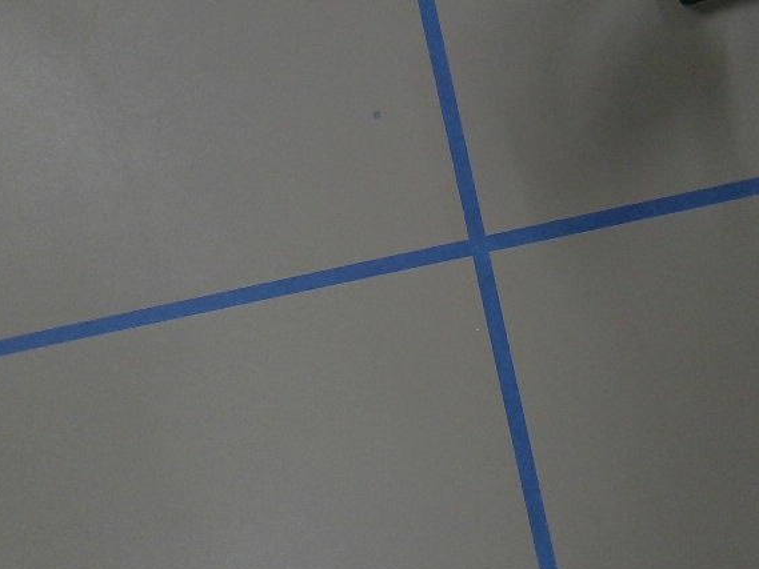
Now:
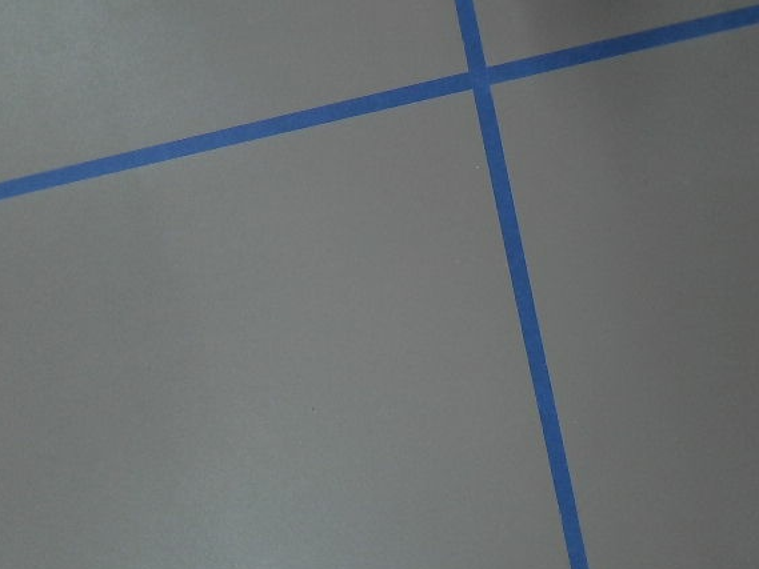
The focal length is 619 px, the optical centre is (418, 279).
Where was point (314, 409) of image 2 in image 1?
[316, 566]
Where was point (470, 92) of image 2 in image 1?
[470, 258]
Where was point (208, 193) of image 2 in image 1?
[217, 350]
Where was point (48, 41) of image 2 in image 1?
[69, 203]
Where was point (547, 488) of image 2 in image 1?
out of view
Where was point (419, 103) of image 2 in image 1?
[422, 267]
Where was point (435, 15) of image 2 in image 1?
[437, 186]
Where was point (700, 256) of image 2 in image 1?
[696, 419]
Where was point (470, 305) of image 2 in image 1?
[471, 464]
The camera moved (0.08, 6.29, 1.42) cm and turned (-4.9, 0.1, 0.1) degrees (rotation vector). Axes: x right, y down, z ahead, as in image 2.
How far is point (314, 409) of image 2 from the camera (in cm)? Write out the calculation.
In image 1: (316, 566)
Lens distortion: small
Corrected for the turn = (316, 566) rotated by (4.9, -0.1, -0.1) degrees = (319, 504)
Shift in y = 504 - 409 = 95 px
Pixels from centre = 504 - 279 = 225 px
Depth = (focal length × move down - pixels from centre × move ahead) / shift = (619 × 6.29 - 225 × 1.42) / 95 = (3893.51 - 319.5) / 95 = 3574.01 / 95 = 37.6 cm
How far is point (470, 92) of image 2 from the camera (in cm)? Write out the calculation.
In image 1: (470, 258)
Lens distortion: small
Corrected for the turn = (470, 258) rotated by (4.9, -0.1, -0.1) degrees = (469, 205)
Shift in y = 205 - 92 = 113 px
Pixels from centre = 205 - 279 = -74 px
Depth = (focal length × move down - pixels from centre × move ahead) / shift = (619 × 6.29 - (-74) × 1.42) / 113 = (3893.51 - (-105.08)) / 113 = 3998.59 / 113 = 35.4 cm
